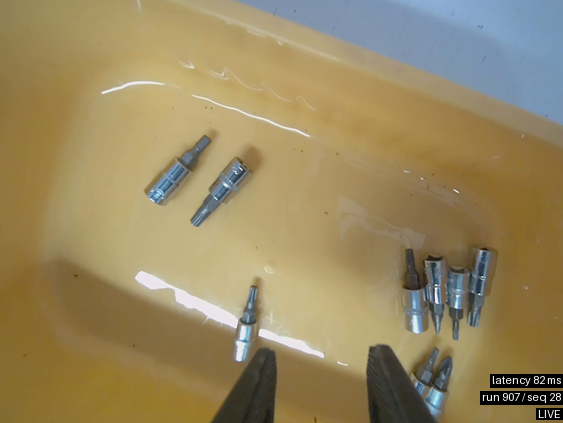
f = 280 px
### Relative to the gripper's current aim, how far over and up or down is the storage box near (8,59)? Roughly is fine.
11 cm left, 8 cm up

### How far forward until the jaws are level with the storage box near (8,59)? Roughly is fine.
~5 cm

